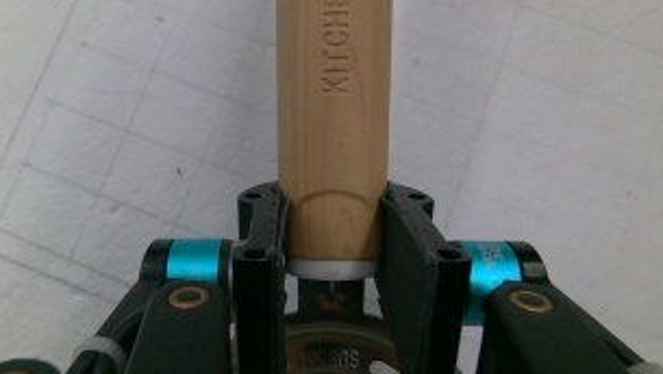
- the surface at (348, 207) z-depth (centimeters): 9.3
- estimated 3D distance, the light wooden handle near (331, 79) to the surface at (46, 77) (centimeters): 9.8
